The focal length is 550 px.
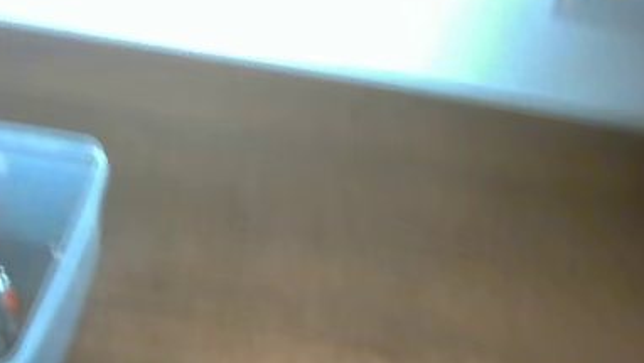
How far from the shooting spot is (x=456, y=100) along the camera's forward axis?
74.2 centimetres

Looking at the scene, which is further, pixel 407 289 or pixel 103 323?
pixel 407 289

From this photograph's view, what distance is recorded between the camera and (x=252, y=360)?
38.5cm

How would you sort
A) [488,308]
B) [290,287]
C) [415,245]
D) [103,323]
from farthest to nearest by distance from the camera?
1. [415,245]
2. [488,308]
3. [290,287]
4. [103,323]

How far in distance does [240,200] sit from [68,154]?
7.01 inches

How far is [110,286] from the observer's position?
0.403 meters

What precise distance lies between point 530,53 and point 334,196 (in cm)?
36.7

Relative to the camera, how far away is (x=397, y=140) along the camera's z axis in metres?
0.639

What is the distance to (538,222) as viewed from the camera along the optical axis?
58.2 cm

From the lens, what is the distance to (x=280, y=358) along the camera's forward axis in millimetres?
391

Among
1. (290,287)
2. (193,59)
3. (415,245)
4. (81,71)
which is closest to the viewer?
(290,287)

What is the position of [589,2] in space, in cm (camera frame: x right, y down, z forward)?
(31.3, -21.1, 68.4)

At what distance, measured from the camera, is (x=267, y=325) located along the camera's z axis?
0.411 meters

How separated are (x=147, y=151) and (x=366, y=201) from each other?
0.223m

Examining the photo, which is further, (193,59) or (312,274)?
(193,59)

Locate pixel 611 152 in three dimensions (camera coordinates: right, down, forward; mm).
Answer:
(360, -35, 726)

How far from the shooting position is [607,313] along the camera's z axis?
50.3cm

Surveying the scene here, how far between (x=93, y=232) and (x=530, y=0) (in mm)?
578

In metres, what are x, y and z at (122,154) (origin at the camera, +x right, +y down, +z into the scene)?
(-0.196, -0.026, 0.520)

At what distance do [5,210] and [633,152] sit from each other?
723 mm

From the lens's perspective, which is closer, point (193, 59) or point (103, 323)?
point (103, 323)

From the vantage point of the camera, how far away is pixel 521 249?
543mm

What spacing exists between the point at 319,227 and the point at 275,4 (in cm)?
32.2
